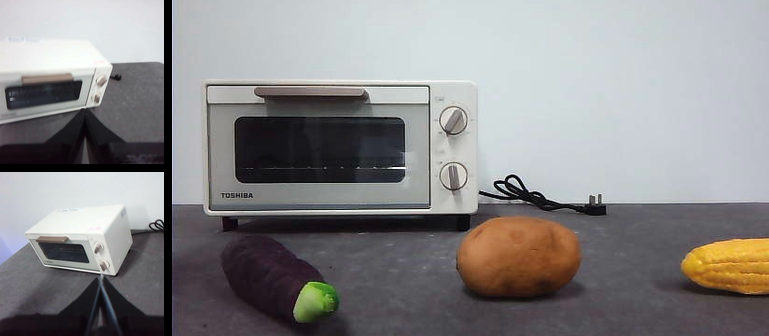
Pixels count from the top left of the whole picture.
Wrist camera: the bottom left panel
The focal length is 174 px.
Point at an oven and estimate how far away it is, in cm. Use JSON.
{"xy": [84, 238], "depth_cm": 56.5}
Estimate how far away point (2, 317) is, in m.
0.631
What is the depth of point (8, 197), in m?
1.141
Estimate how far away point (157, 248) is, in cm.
72.2
